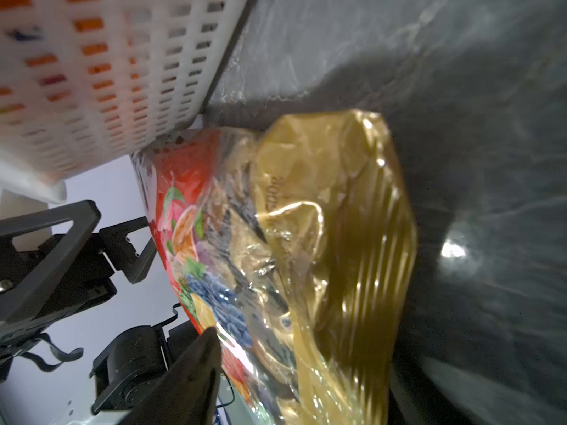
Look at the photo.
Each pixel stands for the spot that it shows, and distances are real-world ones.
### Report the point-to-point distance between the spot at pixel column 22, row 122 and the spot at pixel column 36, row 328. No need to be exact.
Approx. 0.18 m

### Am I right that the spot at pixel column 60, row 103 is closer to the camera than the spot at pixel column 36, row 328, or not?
Yep

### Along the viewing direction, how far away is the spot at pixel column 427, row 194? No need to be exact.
Approx. 0.06 m

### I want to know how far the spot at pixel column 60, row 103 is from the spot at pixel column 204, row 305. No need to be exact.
Approx. 0.10 m

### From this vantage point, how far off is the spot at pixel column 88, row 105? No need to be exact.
Approx. 0.10 m

